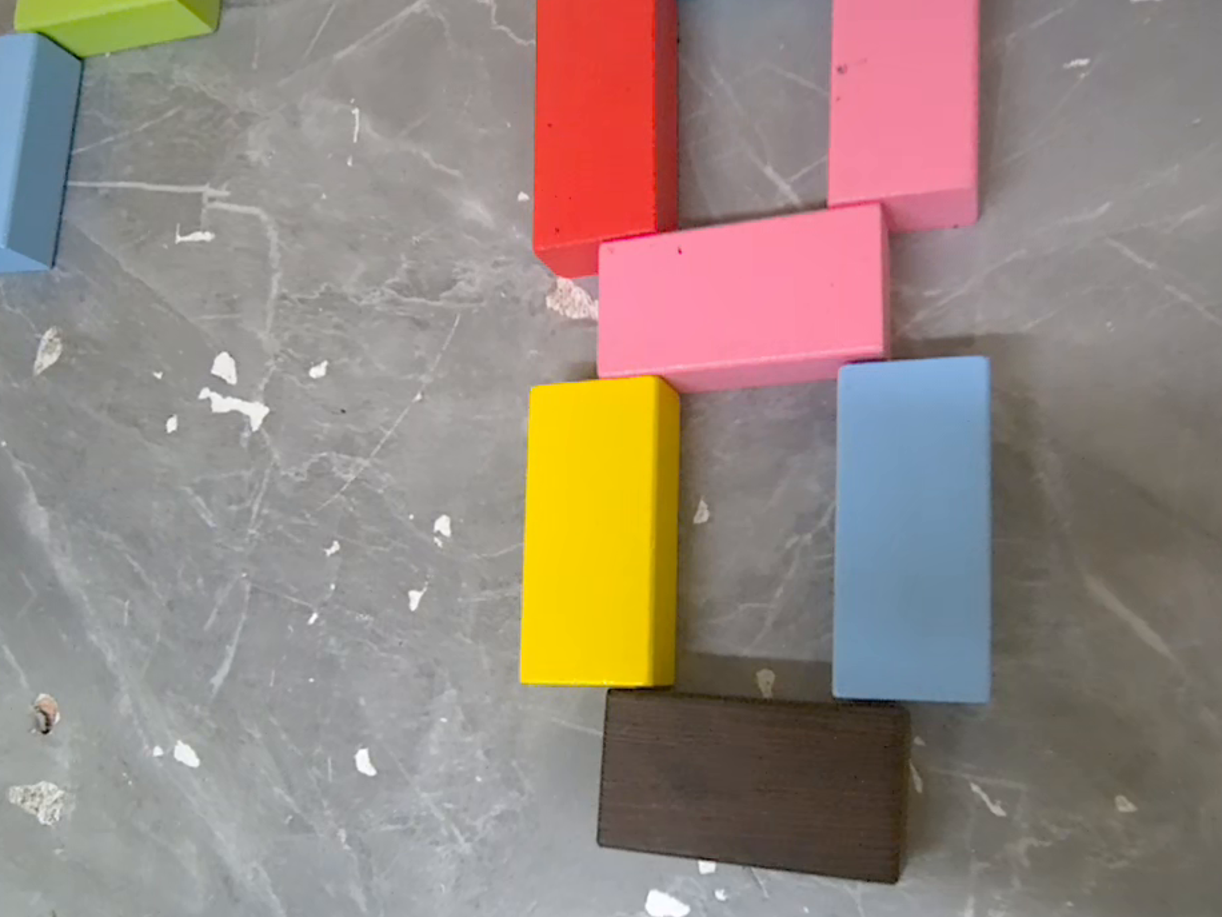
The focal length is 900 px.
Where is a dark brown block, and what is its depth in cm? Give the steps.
Pixel: (751, 786)
Opposite edges: (602, 776), (906, 795)
Size in the image = sqrt((906 - 602)^2 + (795 - 776)^2) = 305 px
Physical size: about 5.8 cm
Distance = focal length * physical size / size in the image = 900 * 5.8 / 305 = 17.1 cm
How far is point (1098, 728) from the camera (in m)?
0.168
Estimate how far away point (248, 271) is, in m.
0.239
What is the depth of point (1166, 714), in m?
0.165
